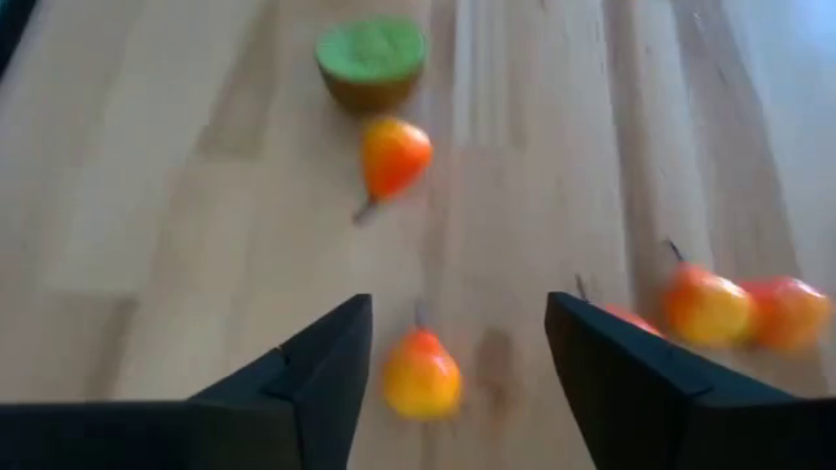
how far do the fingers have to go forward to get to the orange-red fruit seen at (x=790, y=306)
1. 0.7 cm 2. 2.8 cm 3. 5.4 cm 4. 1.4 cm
3
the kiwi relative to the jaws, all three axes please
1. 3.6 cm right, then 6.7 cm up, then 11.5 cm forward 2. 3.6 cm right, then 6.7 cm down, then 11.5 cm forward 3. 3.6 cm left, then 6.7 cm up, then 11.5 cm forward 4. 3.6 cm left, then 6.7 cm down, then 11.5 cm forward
3
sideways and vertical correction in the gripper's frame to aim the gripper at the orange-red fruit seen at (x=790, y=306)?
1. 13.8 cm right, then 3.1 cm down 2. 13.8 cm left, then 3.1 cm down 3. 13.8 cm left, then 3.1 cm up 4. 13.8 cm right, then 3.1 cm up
1
